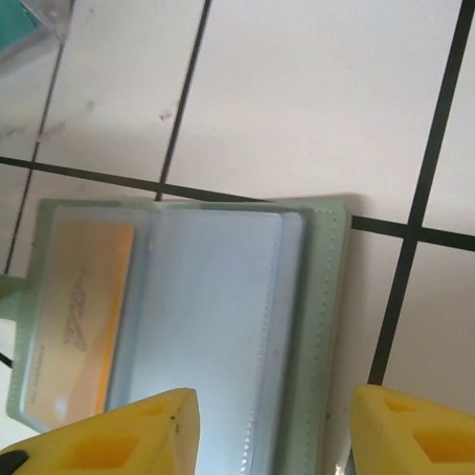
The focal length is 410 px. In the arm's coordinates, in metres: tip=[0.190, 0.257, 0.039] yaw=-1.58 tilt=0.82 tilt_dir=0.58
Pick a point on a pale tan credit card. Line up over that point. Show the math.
Pale tan credit card: pixel (90, 251)
Where the gripper would land: (319, 394)
Error right in the picture: about -0.096 m
Error up in the picture: about 0.051 m
Picture right, in the arm's axes = (cos(yaw), sin(yaw)) = (cos(-1.58), sin(-1.58)) = (-0.009, -1.000)
Picture up, in the arm's axes = (-sin(yaw), cos(yaw)) = (1.000, -0.009)
Move = error right * picture right + error up * picture up = -0.096 * (-0.009, -1.000) + 0.051 * (1.000, -0.009) = (0.052, 0.096) m
Goal = tip + move = (0.190, 0.257) + (0.052, 0.096) = (0.242, 0.353) m
Length of the move = sqrt(0.052^2 + 0.096^2) = 0.109 m
Lined up already (within 0.02 m)? 0.109 >= 0.02, so no
